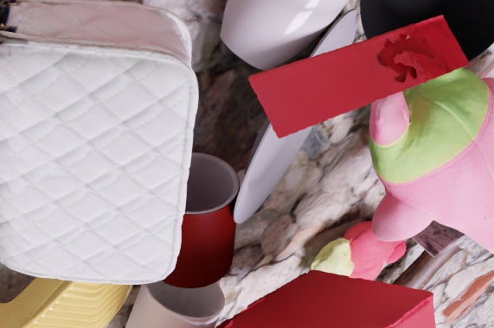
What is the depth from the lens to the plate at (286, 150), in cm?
59.7
